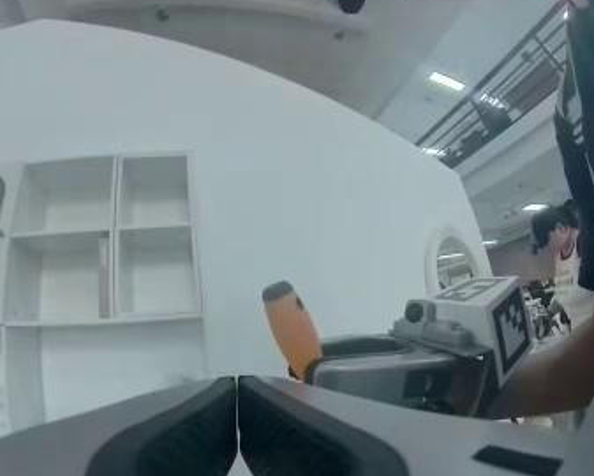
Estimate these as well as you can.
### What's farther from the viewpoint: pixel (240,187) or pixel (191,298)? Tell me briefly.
Pixel (240,187) is the more distant one.

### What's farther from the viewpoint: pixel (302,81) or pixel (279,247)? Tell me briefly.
Pixel (302,81) is the more distant one.

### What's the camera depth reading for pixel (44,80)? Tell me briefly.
The camera is 105 cm from pixel (44,80).

